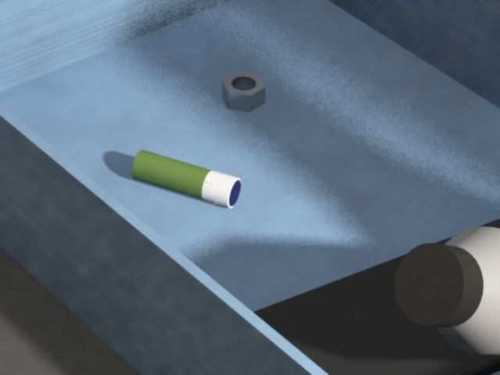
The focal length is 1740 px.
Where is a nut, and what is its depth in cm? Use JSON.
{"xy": [243, 91], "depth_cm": 85.9}
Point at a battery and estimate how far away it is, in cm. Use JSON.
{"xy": [186, 178], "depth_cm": 79.9}
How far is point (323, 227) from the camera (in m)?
0.79
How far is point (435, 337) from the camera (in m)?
0.72
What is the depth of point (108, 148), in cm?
83.5
